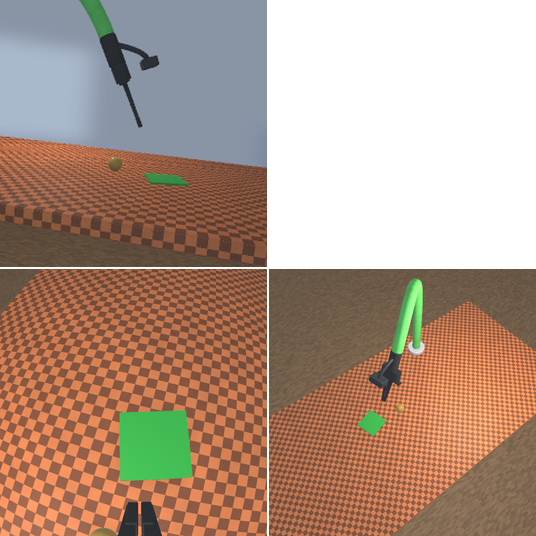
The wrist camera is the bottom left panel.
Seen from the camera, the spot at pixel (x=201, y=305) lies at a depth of 39.5 cm.
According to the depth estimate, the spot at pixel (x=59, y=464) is 27.2 cm from the camera.
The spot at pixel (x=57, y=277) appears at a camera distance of 46.2 cm.
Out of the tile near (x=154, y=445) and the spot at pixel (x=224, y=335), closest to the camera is the tile near (x=154, y=445).
